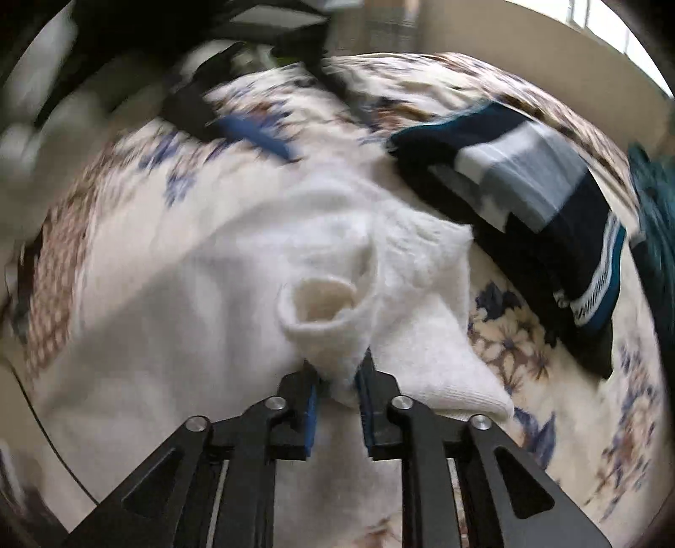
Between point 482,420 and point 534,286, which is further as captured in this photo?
point 534,286

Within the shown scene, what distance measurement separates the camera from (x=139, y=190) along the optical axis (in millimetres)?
244

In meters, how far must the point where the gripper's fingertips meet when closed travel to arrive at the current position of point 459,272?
0.08

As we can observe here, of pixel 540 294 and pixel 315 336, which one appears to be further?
pixel 540 294

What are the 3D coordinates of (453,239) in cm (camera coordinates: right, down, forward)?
(6.3, -2.5, 12.7)

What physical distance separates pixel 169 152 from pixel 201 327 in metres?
0.30

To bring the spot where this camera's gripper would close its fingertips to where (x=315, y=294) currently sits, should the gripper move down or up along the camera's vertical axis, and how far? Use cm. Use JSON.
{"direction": "up", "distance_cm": 3.3}

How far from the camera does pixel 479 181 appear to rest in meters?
0.20

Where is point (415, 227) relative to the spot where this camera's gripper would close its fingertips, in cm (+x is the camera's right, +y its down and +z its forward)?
(4.4, -7.0, 1.0)

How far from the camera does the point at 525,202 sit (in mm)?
171

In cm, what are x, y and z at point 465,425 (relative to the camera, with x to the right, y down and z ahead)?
(3.9, 4.2, 6.3)

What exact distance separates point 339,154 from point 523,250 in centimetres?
21.2

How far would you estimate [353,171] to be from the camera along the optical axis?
241mm

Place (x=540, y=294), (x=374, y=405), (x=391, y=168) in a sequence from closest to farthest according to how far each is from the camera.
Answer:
(x=374, y=405) < (x=540, y=294) < (x=391, y=168)

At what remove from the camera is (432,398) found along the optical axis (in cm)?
10.2

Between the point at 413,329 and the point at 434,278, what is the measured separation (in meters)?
0.03

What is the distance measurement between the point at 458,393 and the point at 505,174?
191 mm

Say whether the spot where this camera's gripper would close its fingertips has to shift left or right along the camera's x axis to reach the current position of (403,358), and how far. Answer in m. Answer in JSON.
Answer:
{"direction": "right", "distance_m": 0.031}

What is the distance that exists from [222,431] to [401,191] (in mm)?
244

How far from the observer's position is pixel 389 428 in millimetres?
68

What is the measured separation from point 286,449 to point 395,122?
376 millimetres

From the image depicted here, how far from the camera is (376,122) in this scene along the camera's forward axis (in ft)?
0.98

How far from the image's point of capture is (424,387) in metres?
0.10

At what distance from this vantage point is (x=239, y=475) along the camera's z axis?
45mm

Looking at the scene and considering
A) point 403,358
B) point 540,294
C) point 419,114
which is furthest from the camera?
point 419,114

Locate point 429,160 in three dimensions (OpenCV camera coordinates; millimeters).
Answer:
(93, -125, 223)

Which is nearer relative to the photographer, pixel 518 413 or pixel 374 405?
pixel 374 405
